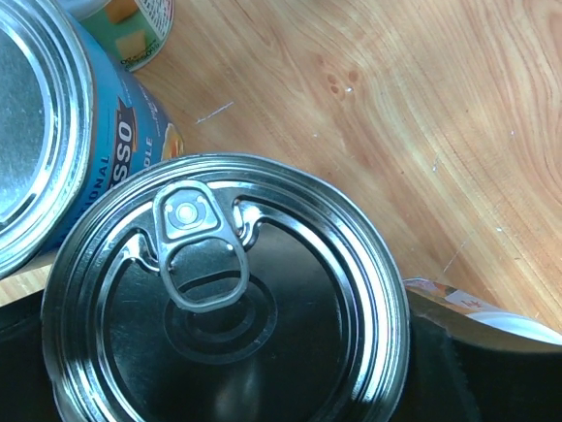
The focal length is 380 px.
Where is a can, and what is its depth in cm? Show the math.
Position in the image: (225, 296)
Edge pixels: (43, 303), (406, 303)
Size in the image = 406 − 43 = 363 px
Real size ≈ 7.9 cm
Distance from the camera = focal length × real size ÷ size in the image = 380 × 7.9 ÷ 363 = 8.3 cm
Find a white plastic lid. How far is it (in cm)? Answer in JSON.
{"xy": [82, 1], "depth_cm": 12.7}
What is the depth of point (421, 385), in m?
0.08
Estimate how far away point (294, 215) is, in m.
0.08
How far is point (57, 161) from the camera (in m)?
0.09
